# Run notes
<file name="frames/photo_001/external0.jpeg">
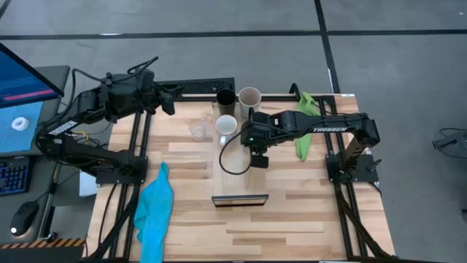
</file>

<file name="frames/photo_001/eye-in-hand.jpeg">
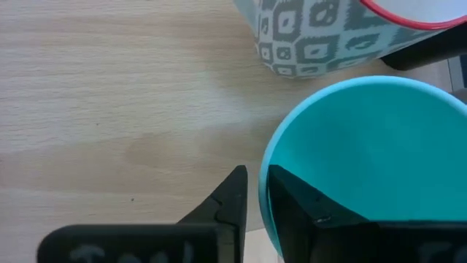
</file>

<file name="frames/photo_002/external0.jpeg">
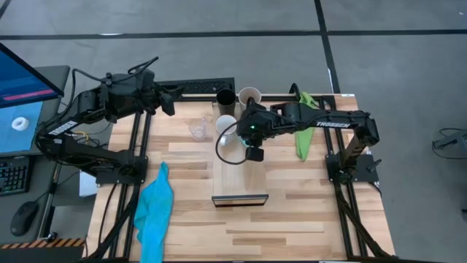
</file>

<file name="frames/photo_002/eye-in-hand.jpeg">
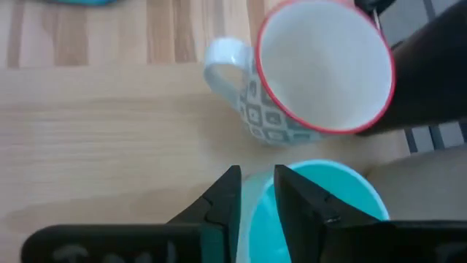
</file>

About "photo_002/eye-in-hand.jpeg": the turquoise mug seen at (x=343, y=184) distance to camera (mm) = 145
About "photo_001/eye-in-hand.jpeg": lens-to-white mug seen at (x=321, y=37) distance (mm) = 104
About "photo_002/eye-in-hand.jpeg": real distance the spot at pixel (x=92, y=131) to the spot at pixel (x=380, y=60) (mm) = 223
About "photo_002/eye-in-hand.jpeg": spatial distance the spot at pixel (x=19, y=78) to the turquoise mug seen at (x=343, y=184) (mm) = 268
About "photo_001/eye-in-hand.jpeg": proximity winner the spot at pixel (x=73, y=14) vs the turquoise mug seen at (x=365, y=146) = turquoise mug seen at (x=365, y=146)
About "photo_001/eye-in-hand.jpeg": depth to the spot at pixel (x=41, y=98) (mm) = 153
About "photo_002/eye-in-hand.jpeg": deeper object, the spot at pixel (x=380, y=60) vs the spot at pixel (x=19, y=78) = spot at pixel (x=19, y=78)
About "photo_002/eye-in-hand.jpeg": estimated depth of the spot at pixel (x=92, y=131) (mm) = 203
